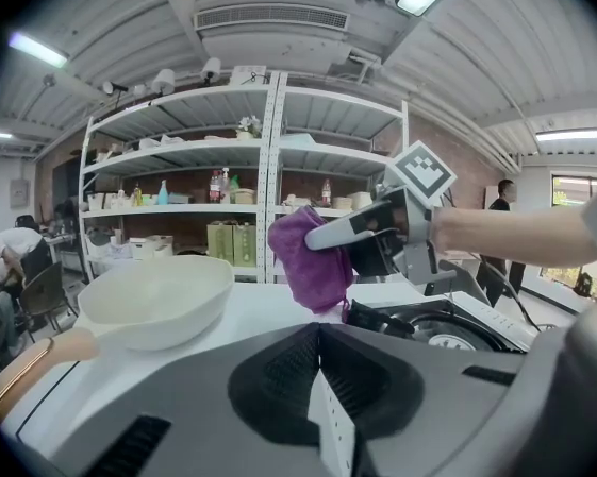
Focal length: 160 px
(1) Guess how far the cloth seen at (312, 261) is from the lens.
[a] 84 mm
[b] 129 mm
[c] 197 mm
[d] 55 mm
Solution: [c]
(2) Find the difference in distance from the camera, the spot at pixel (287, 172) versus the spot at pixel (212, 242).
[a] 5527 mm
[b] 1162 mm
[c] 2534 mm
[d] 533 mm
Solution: [d]
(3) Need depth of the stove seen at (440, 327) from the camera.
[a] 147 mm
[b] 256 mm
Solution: [a]
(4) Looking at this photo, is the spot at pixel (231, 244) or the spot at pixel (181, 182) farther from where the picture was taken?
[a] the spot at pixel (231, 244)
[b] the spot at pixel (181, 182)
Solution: [b]
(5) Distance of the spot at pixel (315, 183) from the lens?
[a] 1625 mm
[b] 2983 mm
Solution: [a]
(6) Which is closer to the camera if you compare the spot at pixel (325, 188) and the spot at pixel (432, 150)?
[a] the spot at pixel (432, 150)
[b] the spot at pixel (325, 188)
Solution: [b]
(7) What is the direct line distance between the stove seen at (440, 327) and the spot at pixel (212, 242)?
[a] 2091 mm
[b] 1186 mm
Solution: [b]
